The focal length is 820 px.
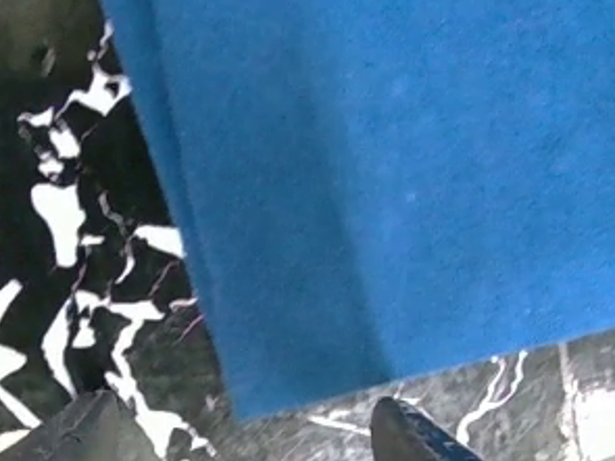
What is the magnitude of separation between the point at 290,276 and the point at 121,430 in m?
0.044

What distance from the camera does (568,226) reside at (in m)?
0.152

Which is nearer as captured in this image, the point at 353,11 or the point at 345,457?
the point at 353,11

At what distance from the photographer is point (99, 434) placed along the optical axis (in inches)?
5.51

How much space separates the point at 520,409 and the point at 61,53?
0.371ft

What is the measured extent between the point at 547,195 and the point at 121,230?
0.076 metres

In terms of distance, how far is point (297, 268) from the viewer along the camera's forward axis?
0.144 metres

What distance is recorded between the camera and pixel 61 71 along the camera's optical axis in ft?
0.422

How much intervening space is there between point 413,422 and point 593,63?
0.224 ft

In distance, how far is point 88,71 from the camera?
5.11 inches

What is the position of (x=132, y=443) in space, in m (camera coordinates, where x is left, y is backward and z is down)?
(0.033, -0.150, 0.041)

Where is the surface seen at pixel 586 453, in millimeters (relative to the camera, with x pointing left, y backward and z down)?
(-61, -177, 49)

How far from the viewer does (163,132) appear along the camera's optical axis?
5.29 inches

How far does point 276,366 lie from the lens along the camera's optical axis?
5.88 inches

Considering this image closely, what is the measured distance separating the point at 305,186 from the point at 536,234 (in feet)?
0.146

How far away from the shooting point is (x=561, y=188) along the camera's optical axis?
0.150m

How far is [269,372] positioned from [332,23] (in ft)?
0.204

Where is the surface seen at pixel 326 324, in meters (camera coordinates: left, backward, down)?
(-0.003, -0.148, 0.017)

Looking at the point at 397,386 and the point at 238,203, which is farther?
the point at 397,386

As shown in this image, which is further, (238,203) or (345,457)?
(345,457)

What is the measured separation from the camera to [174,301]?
5.67 inches
